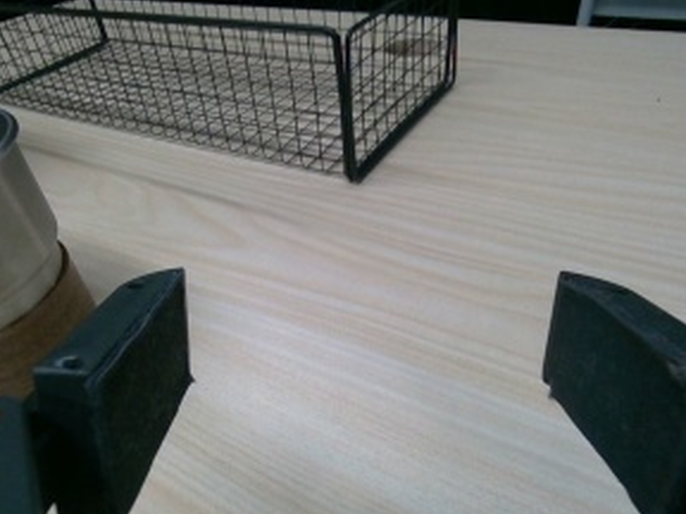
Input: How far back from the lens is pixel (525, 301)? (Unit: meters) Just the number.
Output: 0.198
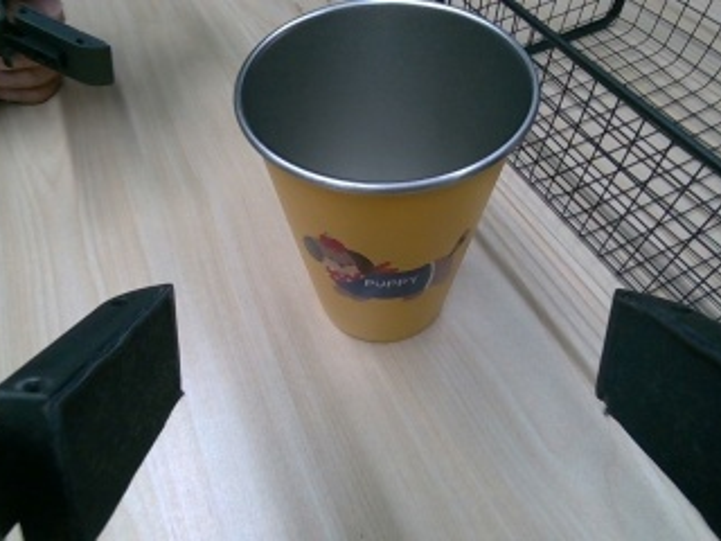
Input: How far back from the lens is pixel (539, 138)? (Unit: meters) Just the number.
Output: 0.284
